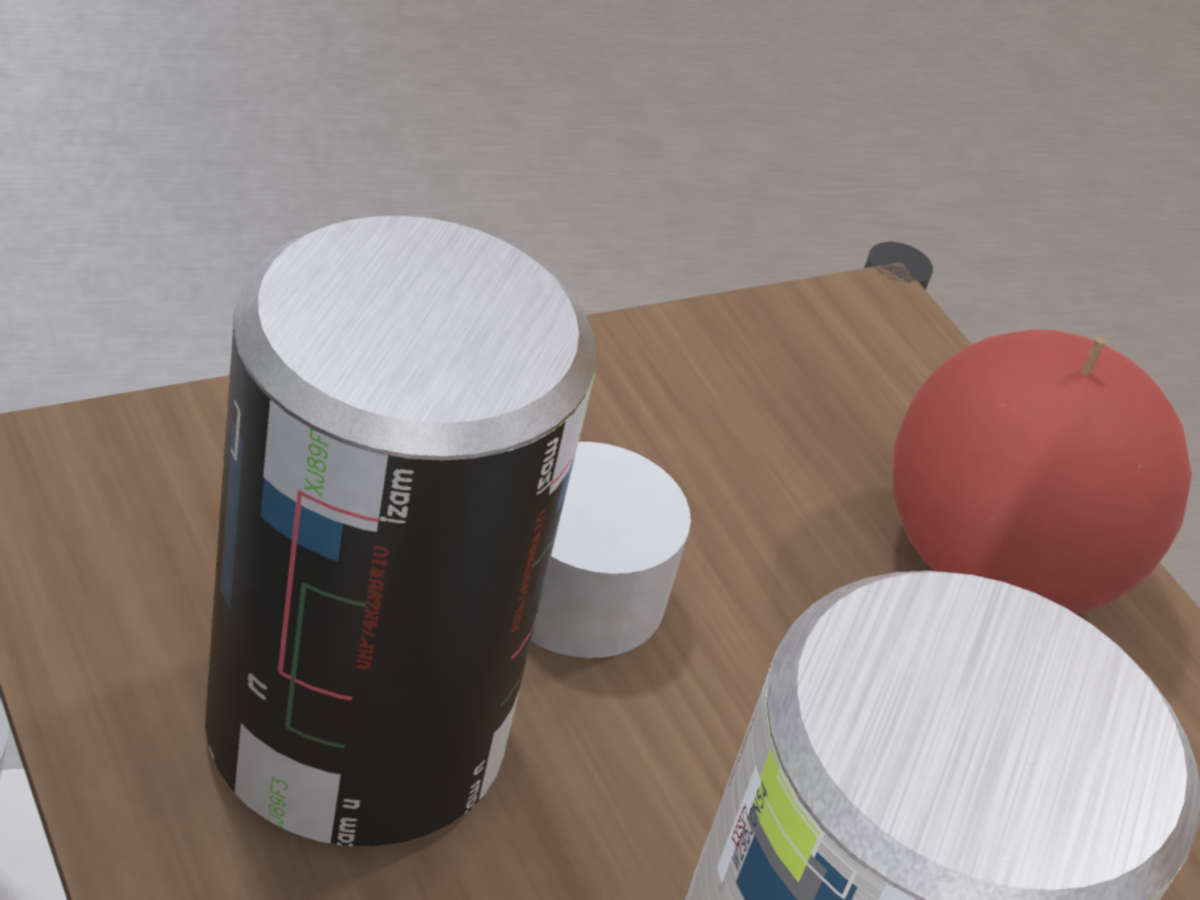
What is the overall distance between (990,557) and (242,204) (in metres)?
1.873

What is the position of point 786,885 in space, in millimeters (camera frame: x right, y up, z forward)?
(30, -71, 317)

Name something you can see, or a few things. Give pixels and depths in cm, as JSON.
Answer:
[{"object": "cap", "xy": [611, 554], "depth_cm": 44.6}]

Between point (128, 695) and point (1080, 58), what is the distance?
2.638 metres

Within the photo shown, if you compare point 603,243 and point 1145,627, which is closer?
point 1145,627

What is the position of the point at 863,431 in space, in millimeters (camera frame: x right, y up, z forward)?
(73, 5, 541)

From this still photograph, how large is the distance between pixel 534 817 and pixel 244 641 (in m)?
0.084

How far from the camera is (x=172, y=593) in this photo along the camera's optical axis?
1.486 feet

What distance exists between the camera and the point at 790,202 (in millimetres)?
2448

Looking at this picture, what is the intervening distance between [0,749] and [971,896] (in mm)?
471

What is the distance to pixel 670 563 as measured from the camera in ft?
1.481

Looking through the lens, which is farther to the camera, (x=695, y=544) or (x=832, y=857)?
(x=695, y=544)

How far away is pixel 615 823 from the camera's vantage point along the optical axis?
42.8cm

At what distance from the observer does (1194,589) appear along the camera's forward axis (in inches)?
80.94

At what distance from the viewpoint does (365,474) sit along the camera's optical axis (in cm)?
33.4

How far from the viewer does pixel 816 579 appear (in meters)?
0.495

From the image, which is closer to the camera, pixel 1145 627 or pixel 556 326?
pixel 556 326

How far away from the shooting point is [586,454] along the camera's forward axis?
0.469 meters
